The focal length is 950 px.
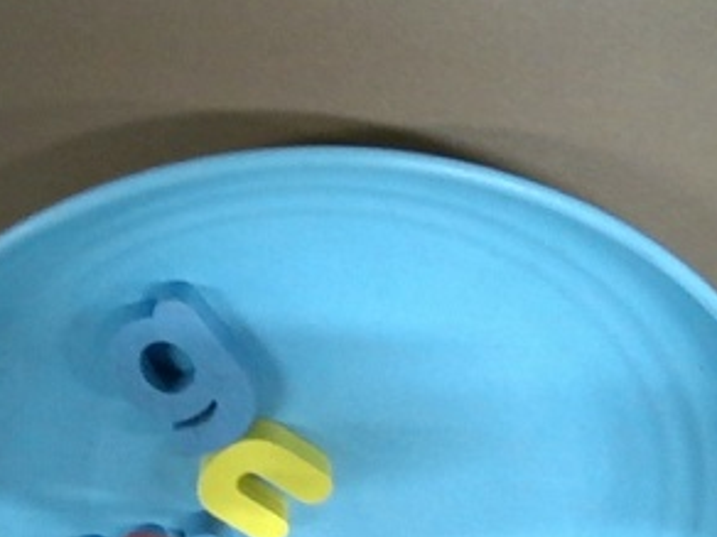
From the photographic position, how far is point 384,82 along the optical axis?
16.9 centimetres

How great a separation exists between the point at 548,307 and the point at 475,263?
0.057ft

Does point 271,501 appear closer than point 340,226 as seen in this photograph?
No

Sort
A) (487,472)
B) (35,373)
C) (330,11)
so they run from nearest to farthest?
(330,11) < (35,373) < (487,472)

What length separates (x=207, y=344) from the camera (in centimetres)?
18.0

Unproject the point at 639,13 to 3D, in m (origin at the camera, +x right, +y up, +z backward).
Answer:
(0.047, 0.043, -0.167)

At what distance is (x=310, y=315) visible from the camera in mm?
185

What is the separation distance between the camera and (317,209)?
17.1 cm

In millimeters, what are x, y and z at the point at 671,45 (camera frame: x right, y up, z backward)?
(53, 38, -170)

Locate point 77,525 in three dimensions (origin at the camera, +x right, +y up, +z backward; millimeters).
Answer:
(-62, -57, -204)

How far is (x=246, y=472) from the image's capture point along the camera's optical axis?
7.57 inches

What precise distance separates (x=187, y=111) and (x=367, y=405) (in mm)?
70

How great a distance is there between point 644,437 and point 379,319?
6.1 centimetres

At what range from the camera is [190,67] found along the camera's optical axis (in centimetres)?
16.5

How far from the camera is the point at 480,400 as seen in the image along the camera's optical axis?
19.7 centimetres

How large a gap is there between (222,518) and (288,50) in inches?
3.79

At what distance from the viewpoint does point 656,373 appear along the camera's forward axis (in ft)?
0.626

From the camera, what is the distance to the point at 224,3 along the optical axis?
0.526ft

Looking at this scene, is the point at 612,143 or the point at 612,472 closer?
the point at 612,143

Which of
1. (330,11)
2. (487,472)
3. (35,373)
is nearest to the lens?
(330,11)

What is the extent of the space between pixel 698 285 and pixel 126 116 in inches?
4.00

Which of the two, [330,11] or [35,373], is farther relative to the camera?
[35,373]
